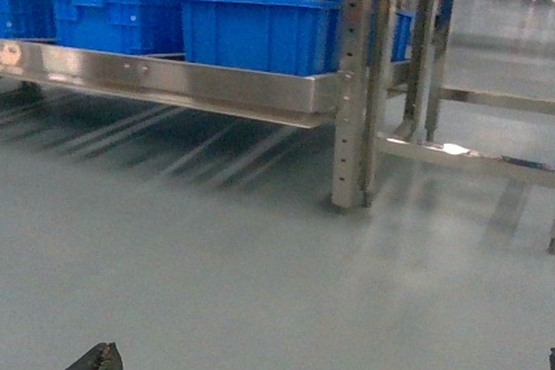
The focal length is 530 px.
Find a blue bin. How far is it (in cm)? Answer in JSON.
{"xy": [277, 35], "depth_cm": 111.3}
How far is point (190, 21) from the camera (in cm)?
119.7
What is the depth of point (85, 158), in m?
1.716
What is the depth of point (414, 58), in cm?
164.8
